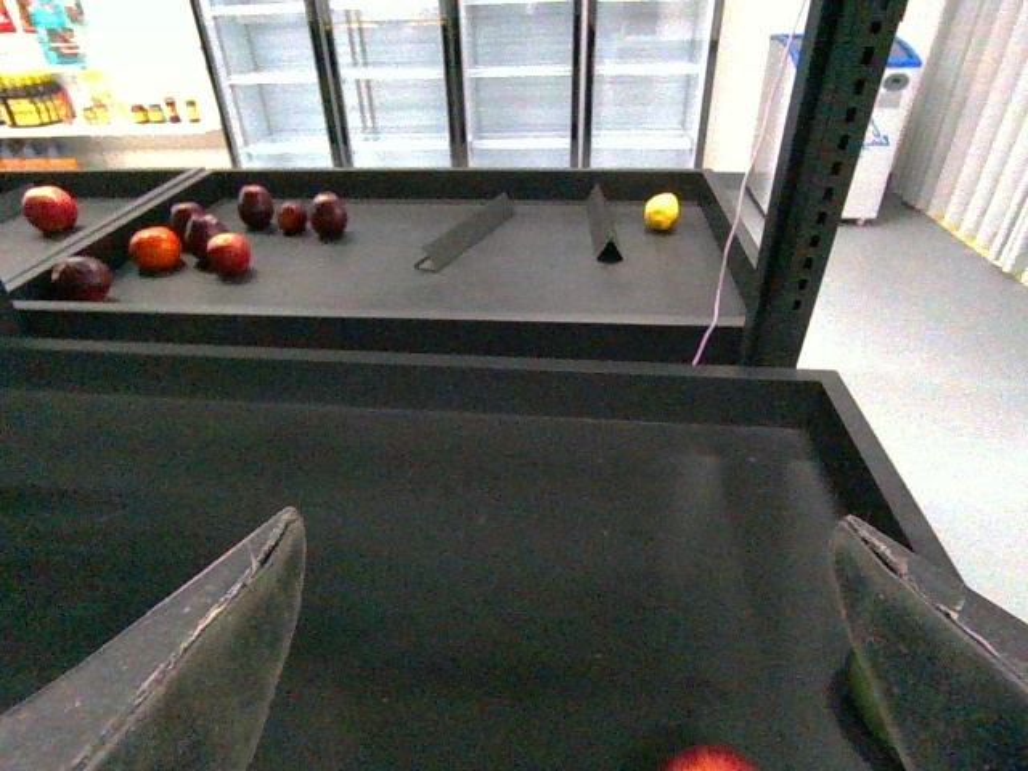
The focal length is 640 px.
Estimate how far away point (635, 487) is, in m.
0.68
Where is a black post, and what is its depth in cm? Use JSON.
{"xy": [852, 32], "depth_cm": 55.7}
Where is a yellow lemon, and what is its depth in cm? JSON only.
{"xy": [662, 208], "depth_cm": 128.5}
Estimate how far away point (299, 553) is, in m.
0.10
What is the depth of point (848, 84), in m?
0.58
